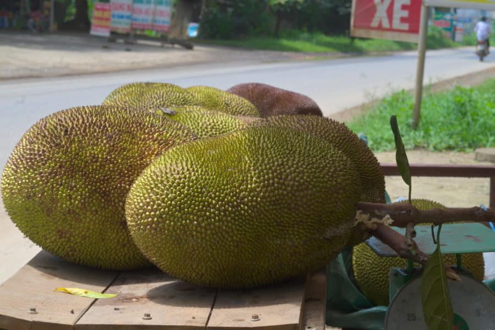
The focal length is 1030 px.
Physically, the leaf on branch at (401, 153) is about 0.16 meters in length.
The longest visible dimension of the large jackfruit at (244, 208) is 0.41 meters.
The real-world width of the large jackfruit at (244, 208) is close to 0.27 meters.
